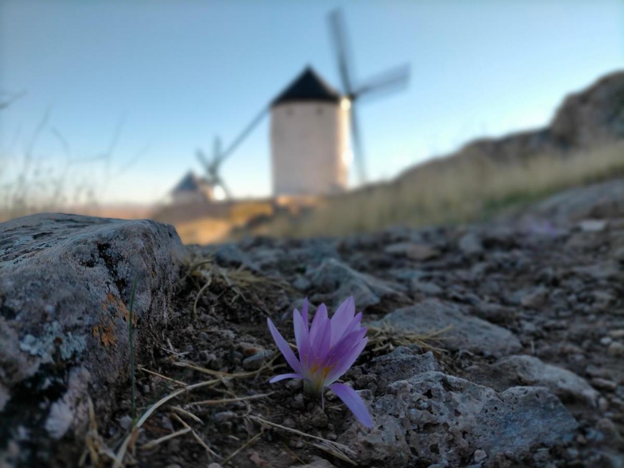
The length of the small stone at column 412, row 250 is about 3.1 in.
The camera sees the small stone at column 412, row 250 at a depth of 38.7 in.
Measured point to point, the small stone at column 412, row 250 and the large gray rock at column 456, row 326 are 13.2 in apart.
